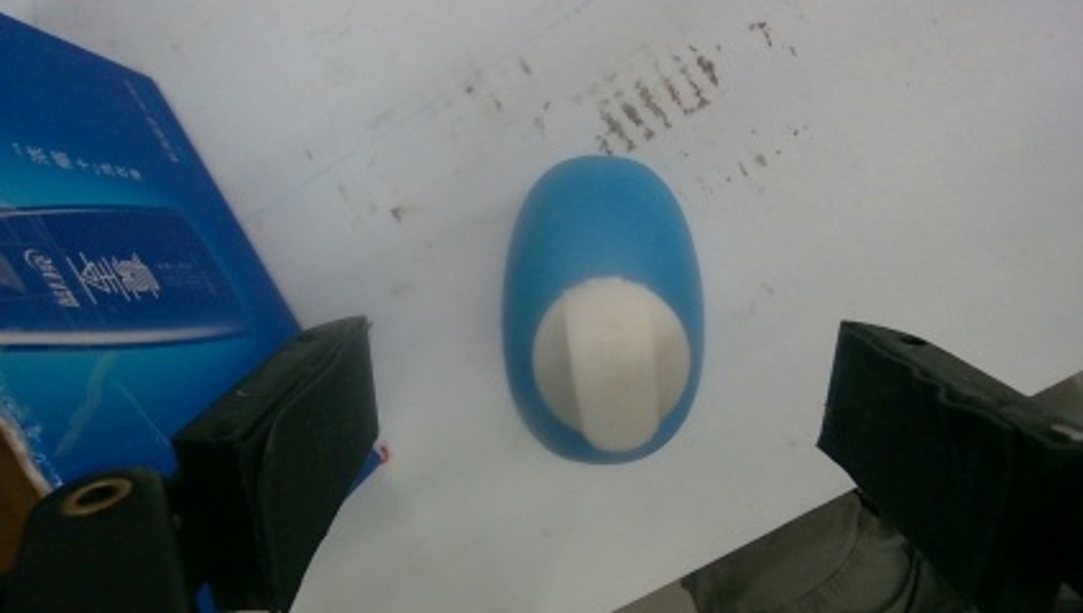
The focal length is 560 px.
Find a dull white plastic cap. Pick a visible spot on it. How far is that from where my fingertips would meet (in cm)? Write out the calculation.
Where the fingertips would meet: at (589, 343), depth ≈ 11.4 cm
Dull white plastic cap: at (611, 338), depth ≈ 10.8 cm
Forward = object depth - fingertip depth = 10.8 - 11.4 = -0.6 cm
Right of the fingertips ≈ 0.4 cm
Down from the fingertips ≈ -0.1 cm
Straight-line distance = √(forward² + right² + down²) = √((-0.6)² + 0.4² + (-0.1)²) = 0.7 cm
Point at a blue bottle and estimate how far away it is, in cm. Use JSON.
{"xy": [604, 289], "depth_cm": 11.5}
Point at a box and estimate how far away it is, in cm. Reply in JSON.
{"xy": [144, 312], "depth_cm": 20.6}
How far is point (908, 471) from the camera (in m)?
0.078
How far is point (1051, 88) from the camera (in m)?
0.282
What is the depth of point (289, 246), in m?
0.306
